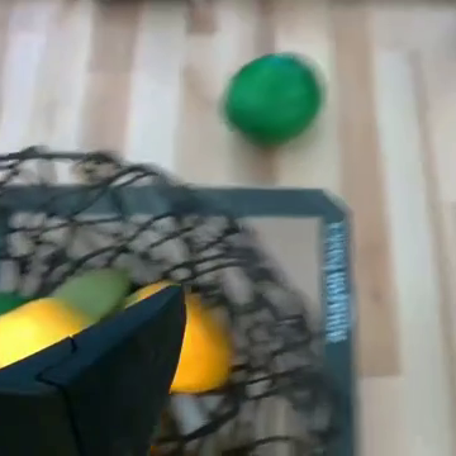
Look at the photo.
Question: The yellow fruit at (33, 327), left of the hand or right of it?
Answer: Left

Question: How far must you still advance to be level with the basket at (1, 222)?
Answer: Roughly 212 mm

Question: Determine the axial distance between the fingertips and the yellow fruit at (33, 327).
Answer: Roughly 81 mm

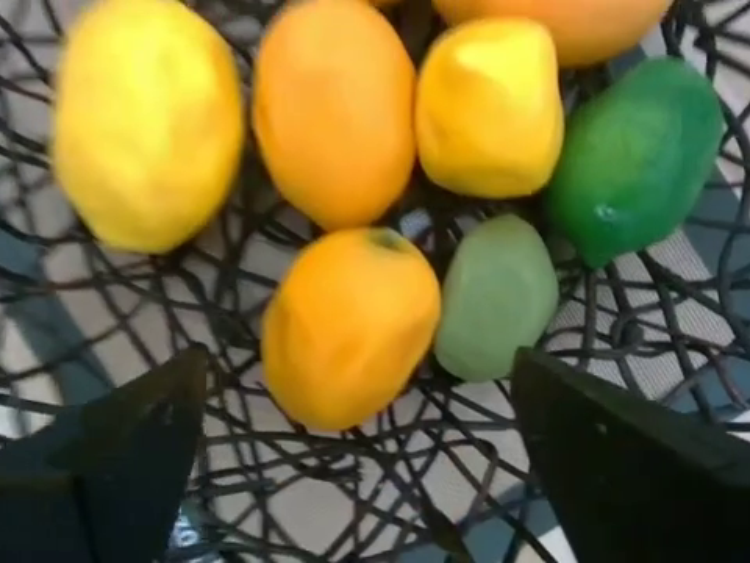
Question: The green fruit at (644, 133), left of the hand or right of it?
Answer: Right

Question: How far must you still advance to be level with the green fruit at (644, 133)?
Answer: Roughly 71 mm

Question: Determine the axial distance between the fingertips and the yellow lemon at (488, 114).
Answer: Roughly 64 mm

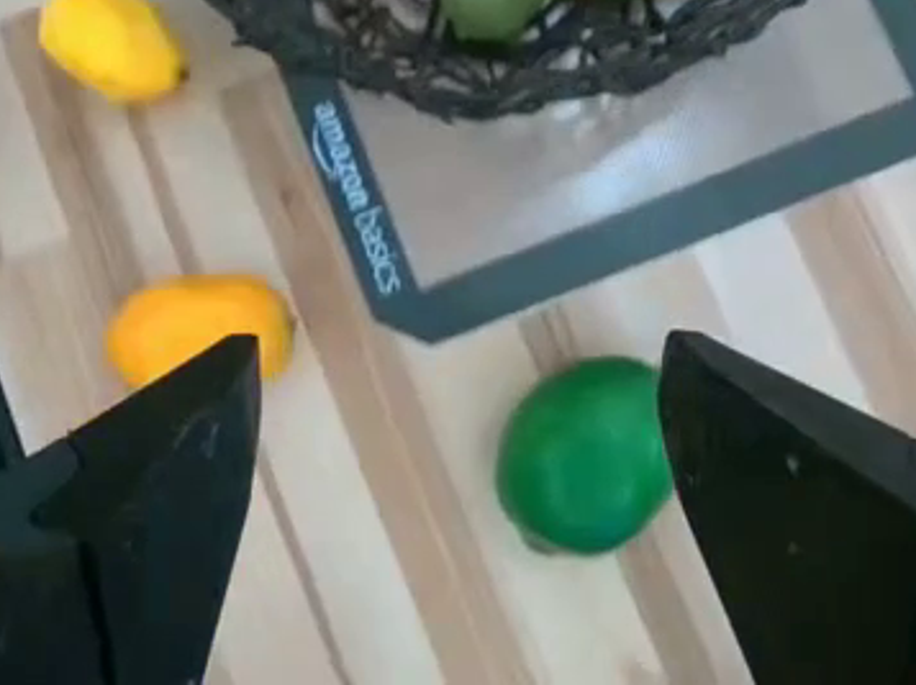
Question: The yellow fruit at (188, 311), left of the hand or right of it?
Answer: Left

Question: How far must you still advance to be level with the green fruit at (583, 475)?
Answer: Roughly 170 mm

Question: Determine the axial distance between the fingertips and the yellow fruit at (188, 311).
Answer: Roughly 212 mm

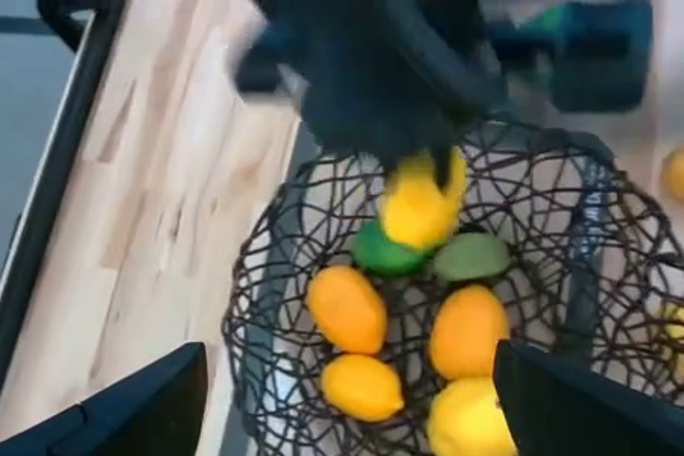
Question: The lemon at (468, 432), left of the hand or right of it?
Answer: Right

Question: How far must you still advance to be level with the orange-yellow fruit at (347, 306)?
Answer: Roughly 268 mm

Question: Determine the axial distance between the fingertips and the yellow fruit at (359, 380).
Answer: Roughly 239 mm

